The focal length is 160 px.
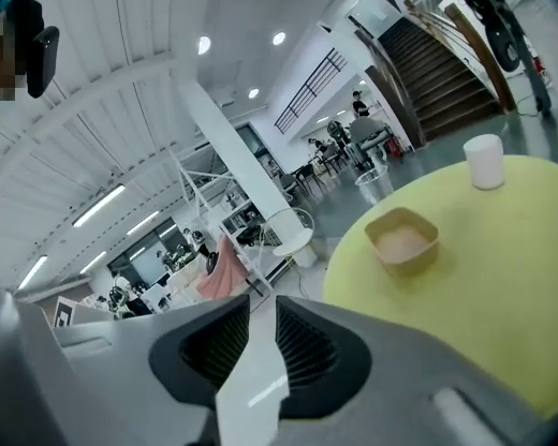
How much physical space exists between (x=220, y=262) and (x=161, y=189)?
3.723 m

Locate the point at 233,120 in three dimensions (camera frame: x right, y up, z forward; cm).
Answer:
(-208.9, 487.6, 667.7)

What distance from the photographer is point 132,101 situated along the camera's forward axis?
1182 millimetres

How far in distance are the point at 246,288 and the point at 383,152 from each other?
118.12 inches

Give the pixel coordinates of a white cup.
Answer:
(483, 161)

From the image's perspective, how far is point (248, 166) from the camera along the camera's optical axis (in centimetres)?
166.8

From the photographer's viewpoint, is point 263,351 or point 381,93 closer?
point 263,351

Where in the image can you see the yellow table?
(524, 300)

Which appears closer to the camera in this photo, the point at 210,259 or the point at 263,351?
the point at 263,351

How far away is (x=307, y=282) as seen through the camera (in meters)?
1.580

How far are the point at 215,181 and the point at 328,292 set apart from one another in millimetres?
1744

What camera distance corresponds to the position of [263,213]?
5.782ft

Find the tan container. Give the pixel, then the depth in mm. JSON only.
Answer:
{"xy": [402, 240], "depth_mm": 310}

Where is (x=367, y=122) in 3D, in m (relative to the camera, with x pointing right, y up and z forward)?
(1.091, 1.188, 1.655)

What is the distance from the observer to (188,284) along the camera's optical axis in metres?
2.663

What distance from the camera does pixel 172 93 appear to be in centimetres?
154.5

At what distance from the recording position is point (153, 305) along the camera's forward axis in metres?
2.995

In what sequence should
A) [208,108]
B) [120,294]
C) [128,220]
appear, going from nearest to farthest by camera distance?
[208,108]
[120,294]
[128,220]

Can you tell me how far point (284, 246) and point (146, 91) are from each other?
243.1 centimetres

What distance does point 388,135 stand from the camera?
5.854 feet
